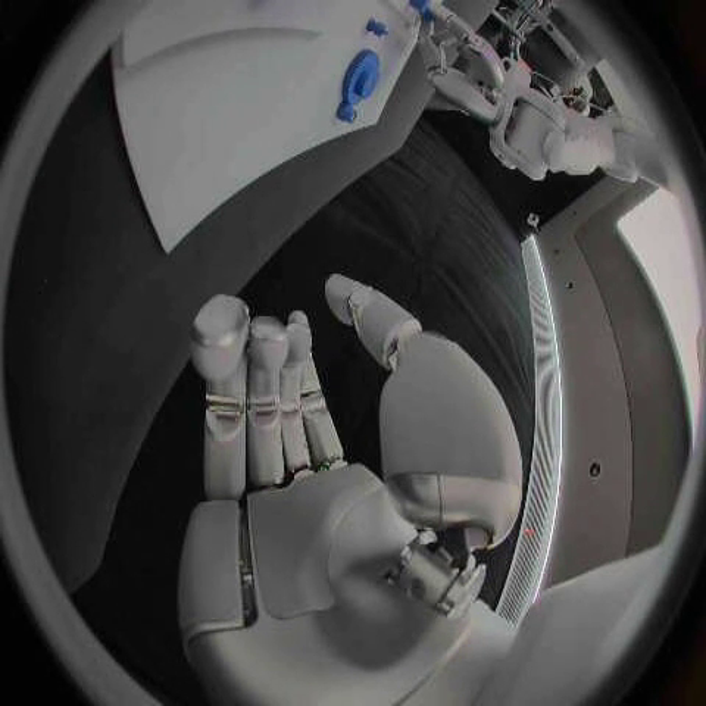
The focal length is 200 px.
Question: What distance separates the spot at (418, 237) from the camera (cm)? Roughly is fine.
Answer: Roughly 101 cm.

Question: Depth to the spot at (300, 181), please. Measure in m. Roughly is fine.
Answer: It's about 0.25 m away.

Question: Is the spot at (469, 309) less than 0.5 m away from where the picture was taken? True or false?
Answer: false

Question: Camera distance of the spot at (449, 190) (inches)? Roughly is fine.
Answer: Estimated at 48 in.

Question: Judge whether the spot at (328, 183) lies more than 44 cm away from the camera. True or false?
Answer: false

